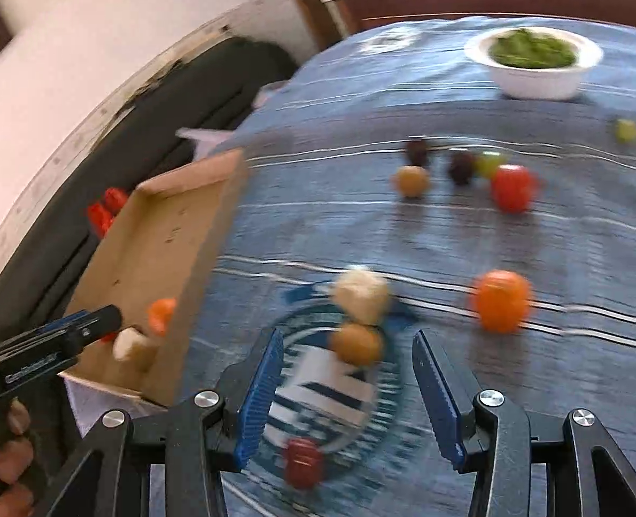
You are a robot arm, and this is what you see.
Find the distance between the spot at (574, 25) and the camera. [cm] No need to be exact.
31 cm.
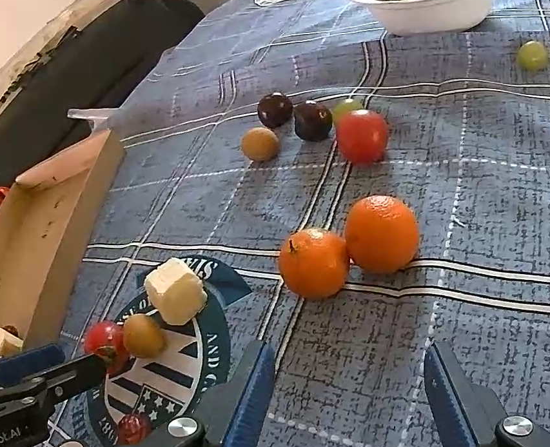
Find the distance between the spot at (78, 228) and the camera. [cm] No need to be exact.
34 cm.
